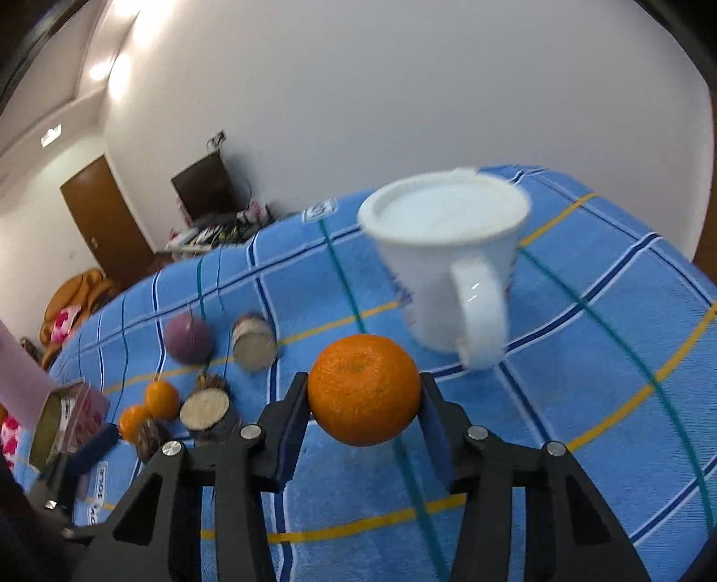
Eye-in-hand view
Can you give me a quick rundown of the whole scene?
A black gripper holds an orange fruit over a table with a blue striped cloth. A white mug with a lid is nearby, and some small round items and a box sit to the left. In the background there's a plain wall, a brown door and a dark screen.
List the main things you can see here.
Gripper, orange, mug, tablecloth, small round items, box, screen, door
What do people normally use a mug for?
Drinking hot beverages
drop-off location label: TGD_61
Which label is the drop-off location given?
TGD_61
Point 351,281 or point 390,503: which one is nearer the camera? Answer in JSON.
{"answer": "point 390,503"}
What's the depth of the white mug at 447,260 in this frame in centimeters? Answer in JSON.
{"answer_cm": 12.1}
